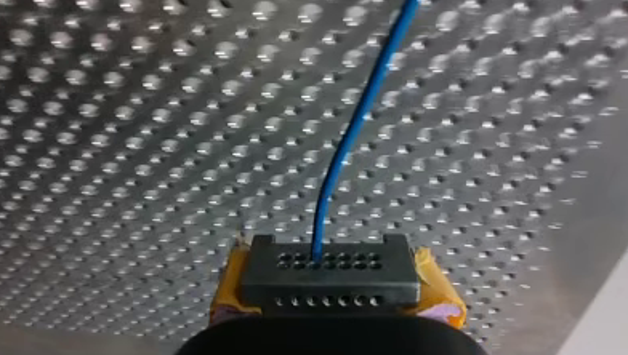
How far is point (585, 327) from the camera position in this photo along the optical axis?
343mm

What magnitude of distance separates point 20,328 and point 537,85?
1.497ft

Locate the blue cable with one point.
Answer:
(356,127)

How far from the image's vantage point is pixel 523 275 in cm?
31.2

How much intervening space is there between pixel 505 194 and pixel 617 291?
125mm

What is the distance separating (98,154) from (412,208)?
0.608 ft

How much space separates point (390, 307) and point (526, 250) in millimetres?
219

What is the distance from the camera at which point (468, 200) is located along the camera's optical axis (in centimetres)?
27.4

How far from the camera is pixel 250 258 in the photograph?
0.119 meters

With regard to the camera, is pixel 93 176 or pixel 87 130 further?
pixel 93 176

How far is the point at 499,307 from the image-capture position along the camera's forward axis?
0.337 meters

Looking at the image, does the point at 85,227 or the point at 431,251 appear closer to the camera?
the point at 431,251

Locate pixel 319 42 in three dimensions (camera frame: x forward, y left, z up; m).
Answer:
(0.222, -0.003, 0.061)

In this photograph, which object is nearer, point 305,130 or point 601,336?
point 305,130

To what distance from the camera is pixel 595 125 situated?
0.235 m

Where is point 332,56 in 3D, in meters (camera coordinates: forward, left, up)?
(0.226, -0.009, 0.056)

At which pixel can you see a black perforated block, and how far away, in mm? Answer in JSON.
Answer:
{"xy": [332, 287], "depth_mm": 108}

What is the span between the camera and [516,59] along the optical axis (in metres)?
0.217

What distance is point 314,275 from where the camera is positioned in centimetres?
11.0
